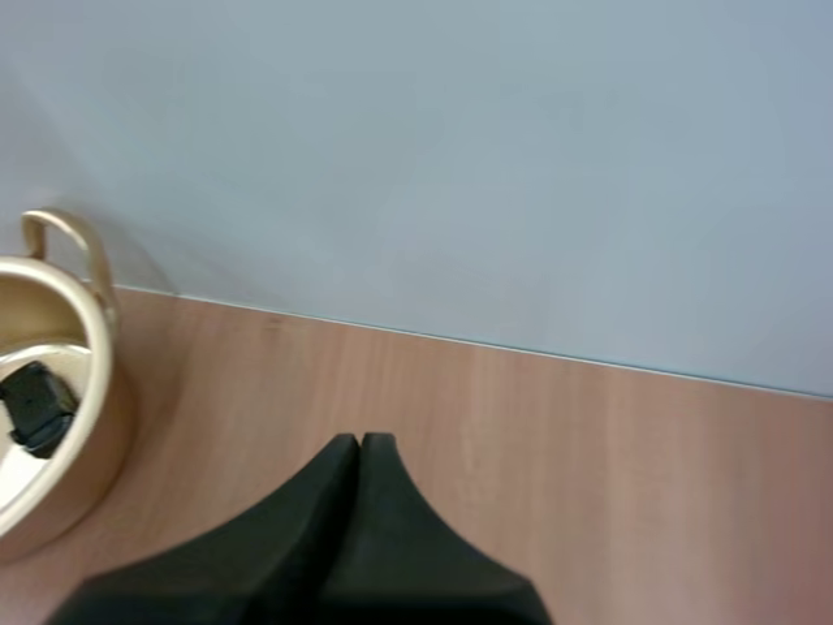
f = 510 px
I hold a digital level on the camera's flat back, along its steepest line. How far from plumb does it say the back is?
Around 60°.
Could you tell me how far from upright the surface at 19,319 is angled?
Around 1°.
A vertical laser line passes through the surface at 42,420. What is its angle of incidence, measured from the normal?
Around 9°.
